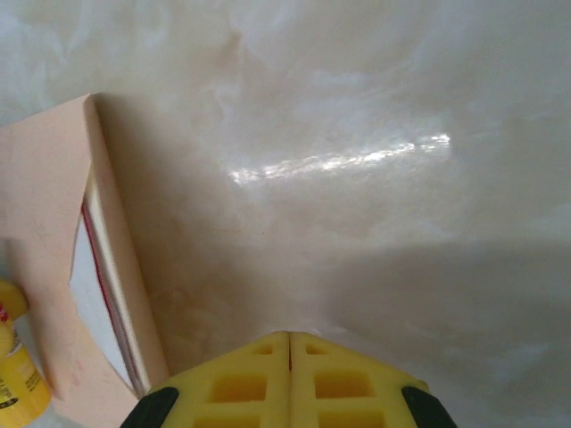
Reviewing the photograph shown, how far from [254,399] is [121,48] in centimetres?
11.0

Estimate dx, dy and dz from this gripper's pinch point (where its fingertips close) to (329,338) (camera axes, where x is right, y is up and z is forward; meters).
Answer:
(0.012, 0.000, 0.010)

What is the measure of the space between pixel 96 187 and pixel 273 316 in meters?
0.079

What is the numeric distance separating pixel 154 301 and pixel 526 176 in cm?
12.8

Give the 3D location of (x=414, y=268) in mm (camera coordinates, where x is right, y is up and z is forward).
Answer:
(32, -13, 86)

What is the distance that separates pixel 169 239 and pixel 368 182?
2.91 inches

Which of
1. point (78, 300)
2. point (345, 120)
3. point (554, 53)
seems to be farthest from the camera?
point (78, 300)

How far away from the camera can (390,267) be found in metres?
0.089

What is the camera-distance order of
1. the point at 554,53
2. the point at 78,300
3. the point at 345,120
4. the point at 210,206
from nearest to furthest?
the point at 554,53 < the point at 345,120 < the point at 210,206 < the point at 78,300

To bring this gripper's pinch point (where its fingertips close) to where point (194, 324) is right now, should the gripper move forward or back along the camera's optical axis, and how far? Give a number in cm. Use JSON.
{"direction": "forward", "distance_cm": 3.6}

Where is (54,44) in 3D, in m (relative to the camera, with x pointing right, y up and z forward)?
(-0.084, 0.063, 0.126)

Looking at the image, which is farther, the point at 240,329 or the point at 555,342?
the point at 240,329

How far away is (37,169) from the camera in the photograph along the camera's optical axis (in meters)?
0.150

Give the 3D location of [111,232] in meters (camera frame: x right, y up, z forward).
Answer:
(-0.065, -0.005, 0.130)

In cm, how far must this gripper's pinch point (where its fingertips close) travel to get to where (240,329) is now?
3.1

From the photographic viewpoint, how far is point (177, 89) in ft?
0.346

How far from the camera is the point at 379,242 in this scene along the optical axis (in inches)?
3.48

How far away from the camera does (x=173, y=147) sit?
4.42 inches

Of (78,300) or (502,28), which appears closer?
(502,28)

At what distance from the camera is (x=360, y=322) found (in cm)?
9.7

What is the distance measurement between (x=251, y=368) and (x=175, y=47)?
9.0 centimetres

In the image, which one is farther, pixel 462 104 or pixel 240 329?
pixel 240 329

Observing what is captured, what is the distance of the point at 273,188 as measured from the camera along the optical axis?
0.324 feet

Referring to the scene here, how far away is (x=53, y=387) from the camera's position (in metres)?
0.200

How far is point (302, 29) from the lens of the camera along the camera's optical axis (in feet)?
0.274

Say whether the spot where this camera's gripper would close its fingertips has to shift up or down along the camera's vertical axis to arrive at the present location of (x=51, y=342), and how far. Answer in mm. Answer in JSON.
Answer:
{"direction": "down", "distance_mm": 32}

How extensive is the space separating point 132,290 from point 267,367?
84 millimetres
